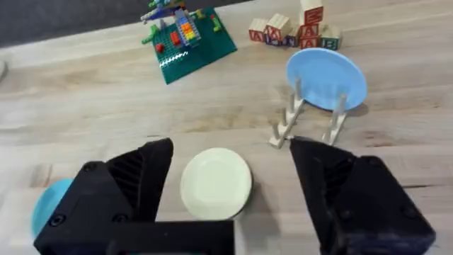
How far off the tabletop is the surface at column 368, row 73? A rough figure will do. 0 inches
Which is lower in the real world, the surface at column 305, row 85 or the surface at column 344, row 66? the surface at column 305, row 85
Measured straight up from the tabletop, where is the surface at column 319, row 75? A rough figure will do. 3 inches
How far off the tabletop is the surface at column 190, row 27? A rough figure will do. 3 inches
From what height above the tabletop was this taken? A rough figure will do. 15 inches
